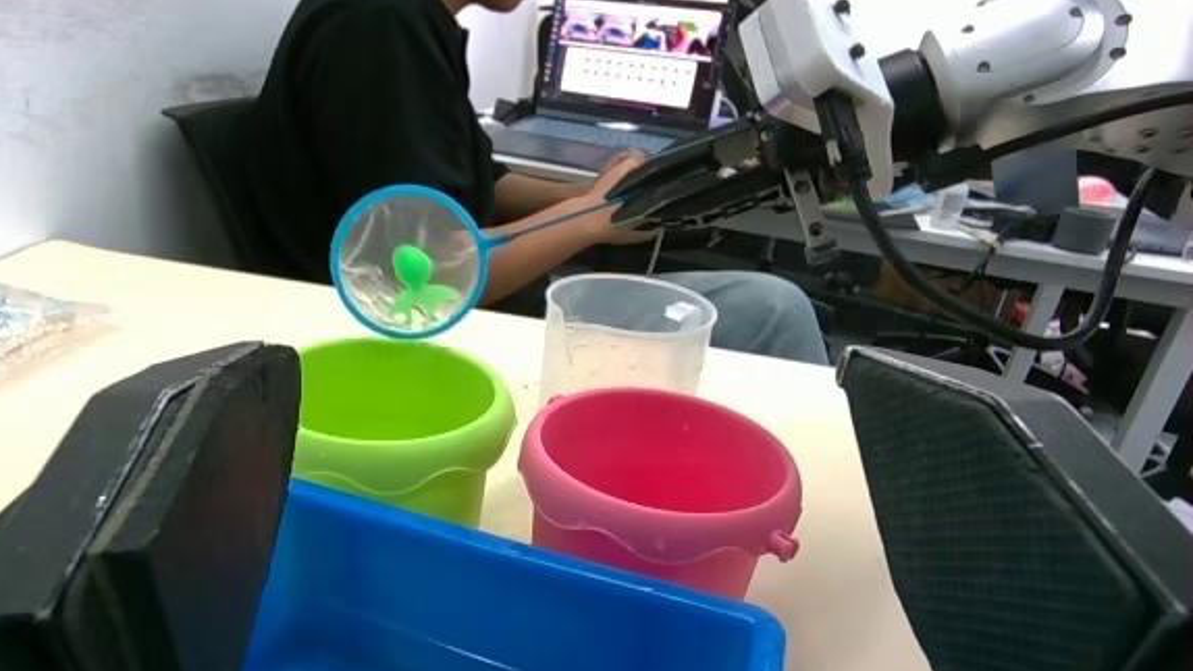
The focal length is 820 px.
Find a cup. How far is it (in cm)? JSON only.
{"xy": [607, 341], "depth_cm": 39.4}
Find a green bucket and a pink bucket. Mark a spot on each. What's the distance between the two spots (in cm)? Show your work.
Green bucket: at (383, 412), depth ≈ 40.8 cm
Pink bucket: at (659, 485), depth ≈ 38.4 cm
Gap across the image ≈ 13.8 cm
Depth gap = 40.8 − 38.4 = 2.4 cm
Distance = √(gap across the image² + depth gap²) = √(13.8² + 2.4²) = 14.0 cm
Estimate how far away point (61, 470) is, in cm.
6.3
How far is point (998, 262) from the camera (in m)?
1.066
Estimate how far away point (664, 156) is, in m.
0.373
